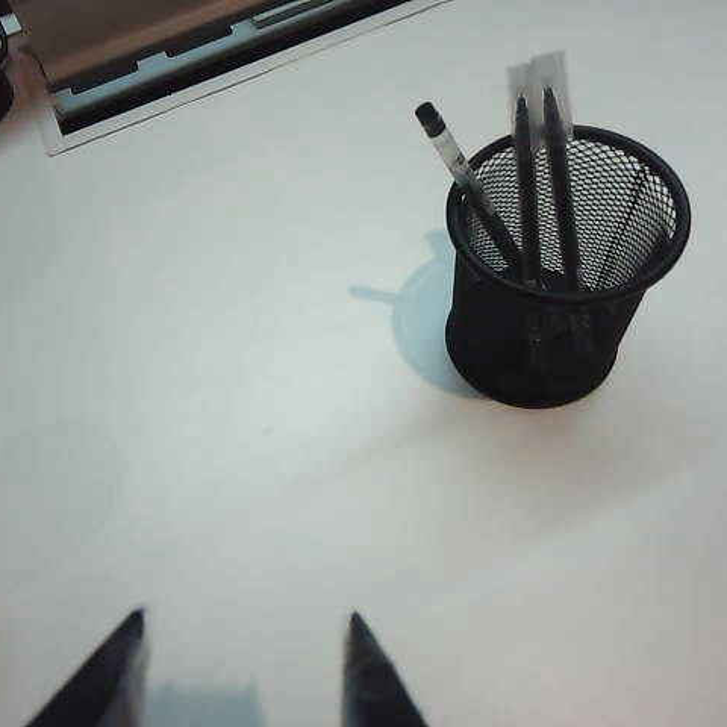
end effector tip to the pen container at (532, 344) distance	23.0 cm
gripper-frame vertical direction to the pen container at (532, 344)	down
